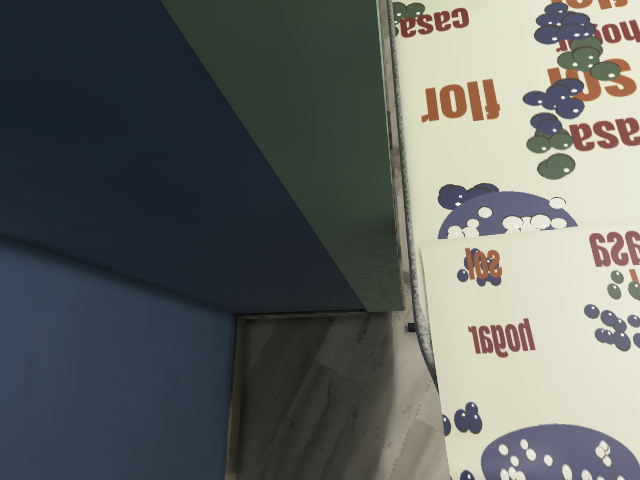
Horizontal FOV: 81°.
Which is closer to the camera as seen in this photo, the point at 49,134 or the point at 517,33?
the point at 49,134

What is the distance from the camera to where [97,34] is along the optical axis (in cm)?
23.4

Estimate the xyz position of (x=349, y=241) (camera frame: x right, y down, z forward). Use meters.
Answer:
(0.048, 0.002, 0.608)

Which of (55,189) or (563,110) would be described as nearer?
(55,189)

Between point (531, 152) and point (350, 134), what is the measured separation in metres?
0.300

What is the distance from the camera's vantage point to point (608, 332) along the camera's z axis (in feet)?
1.335

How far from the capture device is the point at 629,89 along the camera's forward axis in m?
0.492

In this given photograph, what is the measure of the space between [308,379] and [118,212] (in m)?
0.997

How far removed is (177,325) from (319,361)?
0.533 m

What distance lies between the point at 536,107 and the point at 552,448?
0.421 m

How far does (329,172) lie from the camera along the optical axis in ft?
1.300

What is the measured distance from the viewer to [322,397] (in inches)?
50.45

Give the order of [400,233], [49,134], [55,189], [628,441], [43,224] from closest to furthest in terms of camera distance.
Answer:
[49,134], [628,441], [55,189], [43,224], [400,233]

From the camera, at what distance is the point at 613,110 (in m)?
0.487

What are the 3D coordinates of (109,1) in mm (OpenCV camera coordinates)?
(-121, -137, 213)

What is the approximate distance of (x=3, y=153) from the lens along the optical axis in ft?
1.186

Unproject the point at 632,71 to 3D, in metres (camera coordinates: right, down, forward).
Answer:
(0.418, -0.226, 0.499)

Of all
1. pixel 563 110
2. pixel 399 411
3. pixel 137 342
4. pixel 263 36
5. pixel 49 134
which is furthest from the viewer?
pixel 399 411

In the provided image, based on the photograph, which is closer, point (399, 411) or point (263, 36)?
point (263, 36)

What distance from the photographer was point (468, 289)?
45.2 centimetres

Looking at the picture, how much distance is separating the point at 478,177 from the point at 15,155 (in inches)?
20.74

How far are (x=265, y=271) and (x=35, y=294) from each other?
40.0cm

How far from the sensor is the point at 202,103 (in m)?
0.295
